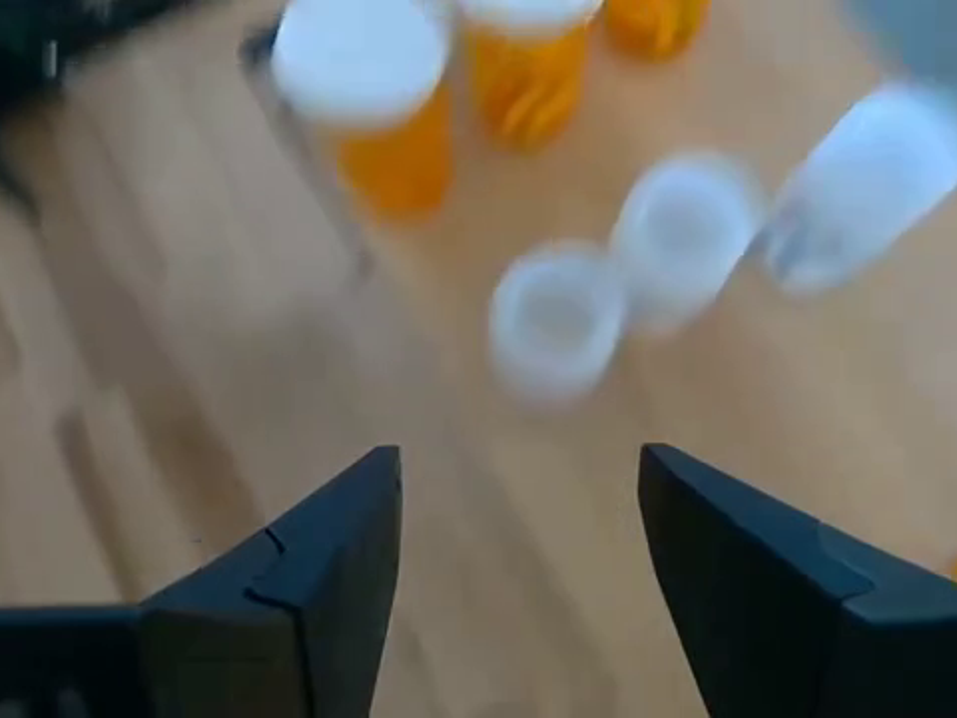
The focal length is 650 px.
Would shifting the small orange bottle seen at 640,38 a little to the left in the picture bring it closer to the orange white-capped bottle seen at 361,50 there? yes
If a spotlight sweeping sideways lit the small orange bottle seen at 640,38 first and then the orange white-capped bottle seen at 361,50, which way was it moving, right or left? left
